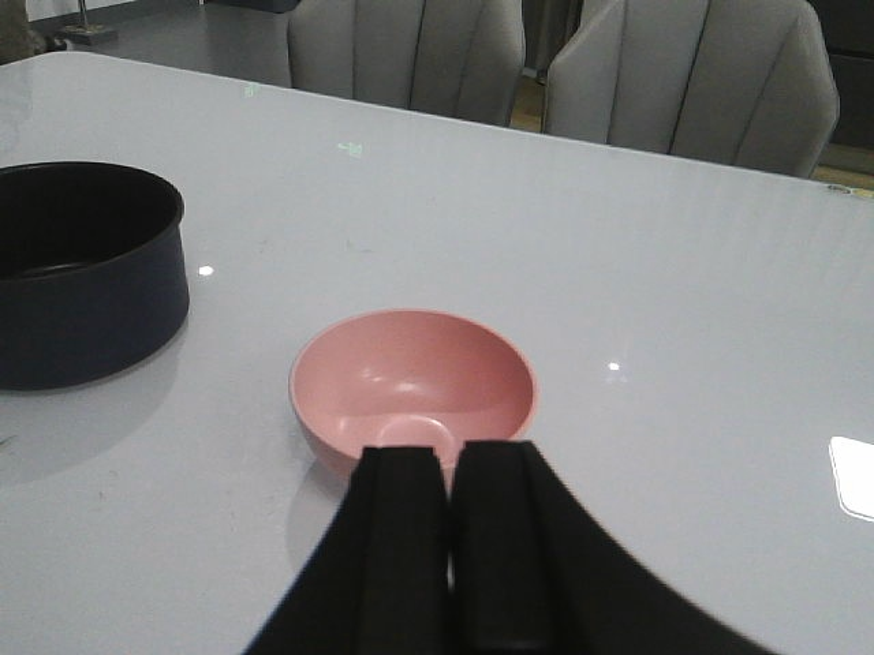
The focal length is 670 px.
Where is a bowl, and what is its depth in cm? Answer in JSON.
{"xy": [392, 375], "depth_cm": 41.8}
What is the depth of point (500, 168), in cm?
77.6
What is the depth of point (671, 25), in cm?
118.9
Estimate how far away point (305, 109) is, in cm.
89.9
